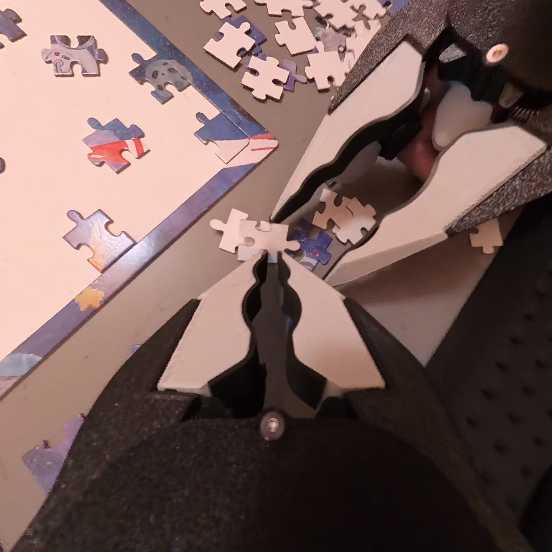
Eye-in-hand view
Question: how far away is the puzzle tray at (179, 209) from the camera in this shot
No need to be exact.
Answer: About 6 inches

Question: How much distance separates the camera from the spot at (319, 297)? No need to be exact.
Answer: About 4 inches

Question: depth from camera for the spot at (57, 445)
No need to be exact.
Answer: About 5 inches

Question: Now find how far the puzzle tray at (179, 209) is from the spot at (34, 25). No need to be exact.
Answer: About 6 inches

Question: What is the distance between the camera and the spot at (34, 25)? No need to be exact.
Answer: About 6 inches

Question: Are the camera and the spot at (323, 188) separated by more than 10 inches?
Answer: No

